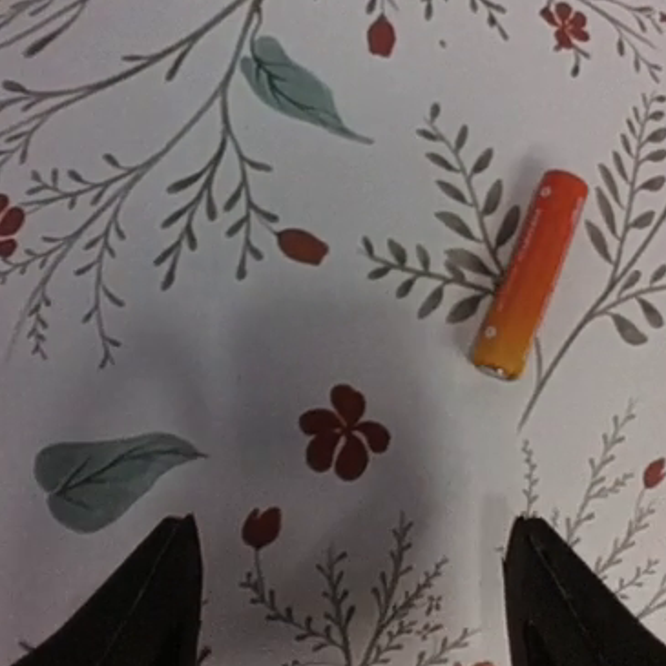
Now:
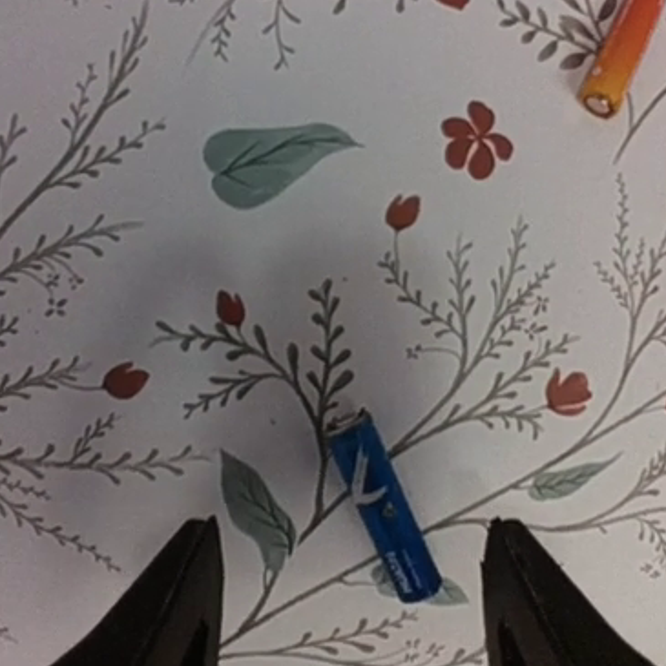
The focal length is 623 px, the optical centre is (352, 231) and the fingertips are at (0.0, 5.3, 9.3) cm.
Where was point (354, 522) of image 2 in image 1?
out of view
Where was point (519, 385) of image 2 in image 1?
out of view
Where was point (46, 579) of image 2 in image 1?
out of view
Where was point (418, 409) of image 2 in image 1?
out of view
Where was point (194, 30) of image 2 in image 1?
[8, 320]
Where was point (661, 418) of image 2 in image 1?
out of view
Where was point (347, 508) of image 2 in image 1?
out of view
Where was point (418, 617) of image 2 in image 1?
out of view
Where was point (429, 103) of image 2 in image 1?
[284, 394]
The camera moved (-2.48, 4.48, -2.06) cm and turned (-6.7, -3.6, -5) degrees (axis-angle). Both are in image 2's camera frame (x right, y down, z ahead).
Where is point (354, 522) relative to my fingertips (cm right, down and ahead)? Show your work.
In image 1: out of view, so can't triangulate
Estimated depth ≈ 12.4 cm
Right of the camera ≈ 0.1 cm
Down from the camera ≈ 6.2 cm
Offset = (right, down, depth) - fingertips = (0.1, 6.2, 12.4) - (0.0, 5.3, 9.3) = (0.1, 0.9, 3.1) cm
Would the fingertips close on that exact spot? no
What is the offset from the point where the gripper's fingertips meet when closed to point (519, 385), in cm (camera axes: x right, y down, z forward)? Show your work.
In image 1: out of view, so can't triangulate
Estimated depth ≈ 13.0 cm
Right of the camera ≈ 3.6 cm
Down from the camera ≈ 3.4 cm
Offset = (right, down, depth) - fingertips = (3.6, 3.4, 13.0) - (0.0, 5.3, 9.3) = (3.6, -1.9, 3.7) cm
Would the fingertips close on that exact spot? no
